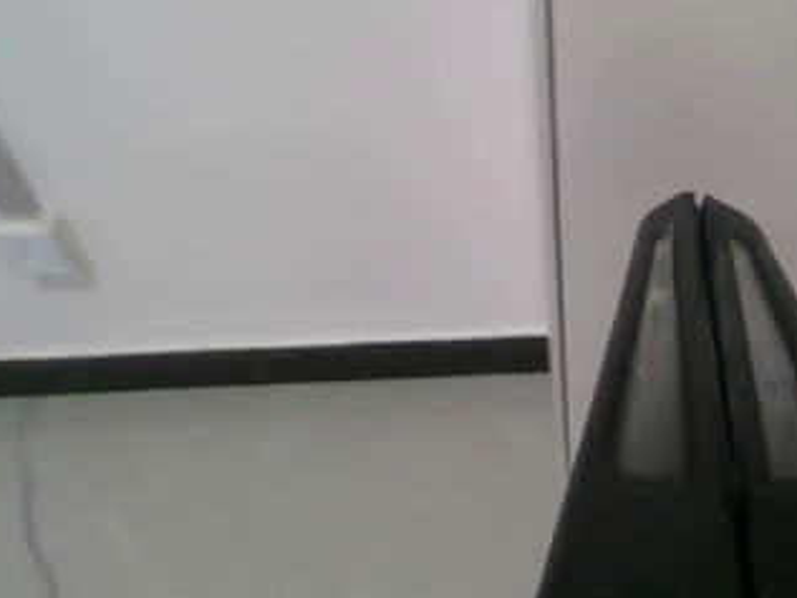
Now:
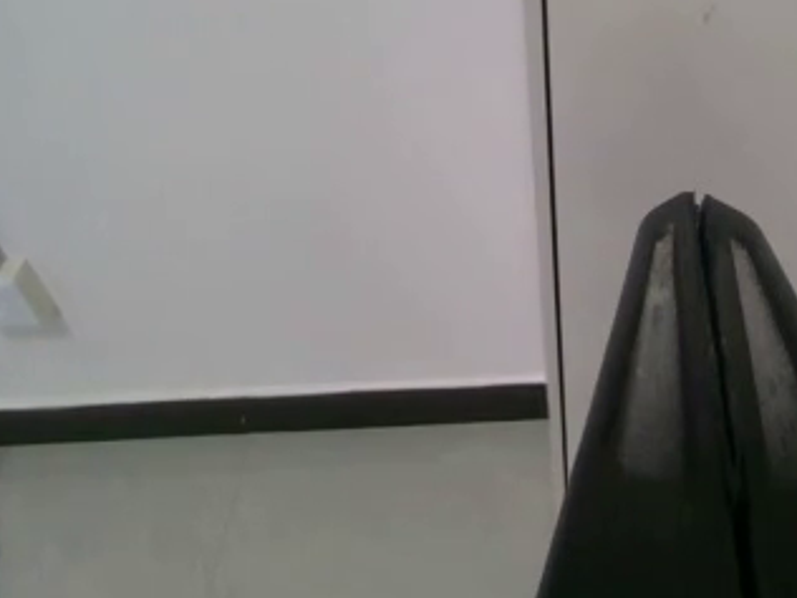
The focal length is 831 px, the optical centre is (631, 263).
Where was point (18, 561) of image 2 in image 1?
[52, 499]
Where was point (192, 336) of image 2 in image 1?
[215, 287]
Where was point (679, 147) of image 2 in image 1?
[666, 74]
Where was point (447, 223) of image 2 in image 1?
[455, 176]
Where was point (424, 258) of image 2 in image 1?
[433, 211]
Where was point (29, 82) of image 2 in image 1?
[71, 38]
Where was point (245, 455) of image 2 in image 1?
[263, 404]
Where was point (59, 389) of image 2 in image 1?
[88, 340]
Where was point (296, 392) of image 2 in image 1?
[311, 343]
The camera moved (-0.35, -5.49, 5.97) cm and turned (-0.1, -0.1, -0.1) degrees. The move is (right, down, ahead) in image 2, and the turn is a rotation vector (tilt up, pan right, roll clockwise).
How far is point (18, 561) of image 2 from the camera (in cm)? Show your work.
In image 1: (52, 499)
Lens distortion: small
Without the rotation = (52, 499) rotated by (0.1, 0.1, 0.1) degrees = (54, 496)
Shift in y = 496 - 561 = -65 px
Pixels from centre = 496 - 263 = 233 px
Depth = (focal length * move down - pixels from centre * move ahead) / shift = (831 * (-5.49) - 233 * 5.97) / (-65) = (-4562.19 - 1391.01) / (-65) = -5953.2 / (-65) = 91.6 cm
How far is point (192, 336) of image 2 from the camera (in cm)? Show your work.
In image 1: (215, 287)
Lens distortion: small
Without the rotation = (215, 287) rotated by (0.1, 0.1, 0.1) degrees = (217, 285)
Shift in y = 285 - 336 = -51 px
Pixels from centre = 285 - 263 = 22 px
Depth = (focal length * move down - pixels from centre * move ahead) / shift = (831 * (-5.49) - 22 * 5.97) / (-51) = (-4562.19 - 131.34) / (-51) = -4693.53 / (-51) = 92.0 cm
